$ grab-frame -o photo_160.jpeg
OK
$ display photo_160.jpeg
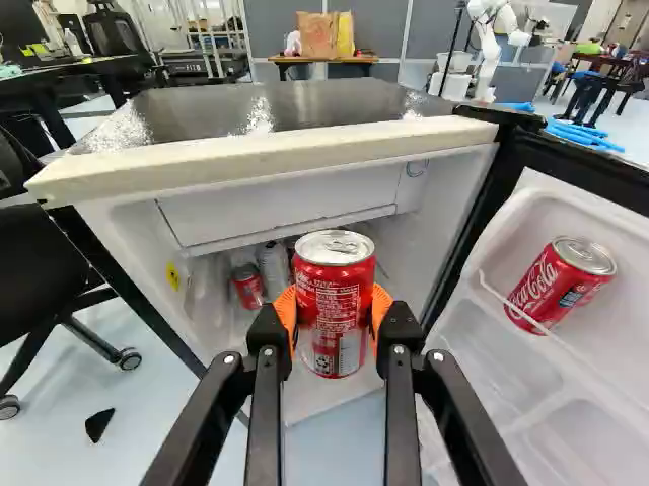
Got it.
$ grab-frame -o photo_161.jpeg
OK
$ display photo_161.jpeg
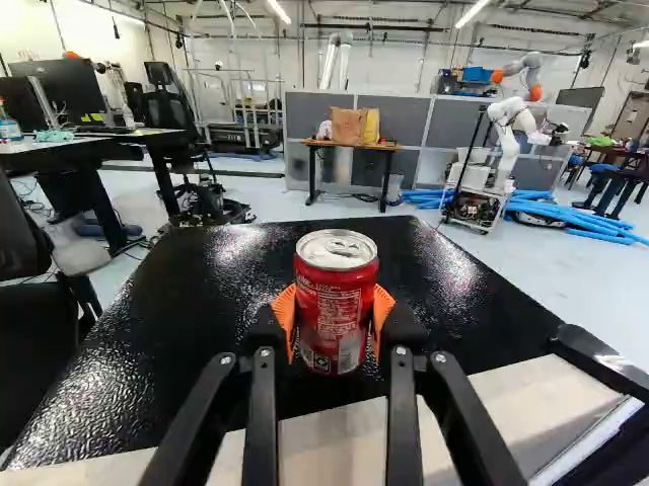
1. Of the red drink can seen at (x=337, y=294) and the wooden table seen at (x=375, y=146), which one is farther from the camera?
the wooden table
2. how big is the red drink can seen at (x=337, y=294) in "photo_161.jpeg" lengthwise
0.108 metres
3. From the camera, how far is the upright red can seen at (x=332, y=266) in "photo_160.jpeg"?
0.144 metres
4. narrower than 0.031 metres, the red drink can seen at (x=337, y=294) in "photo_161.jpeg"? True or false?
false
